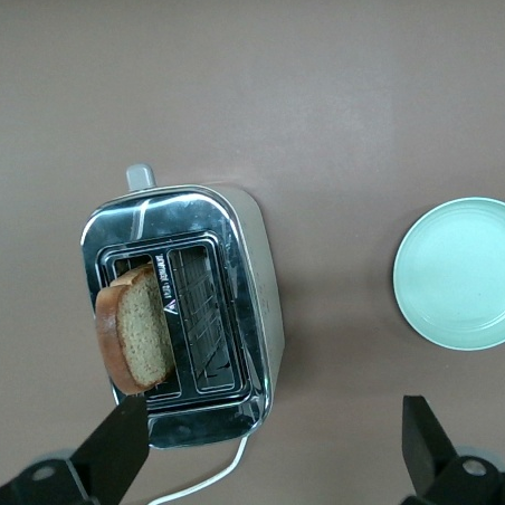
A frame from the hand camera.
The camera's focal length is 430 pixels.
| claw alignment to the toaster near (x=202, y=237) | left 3.2 inches / up 1.8 inches |
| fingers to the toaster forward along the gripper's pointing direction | 9.1 inches |
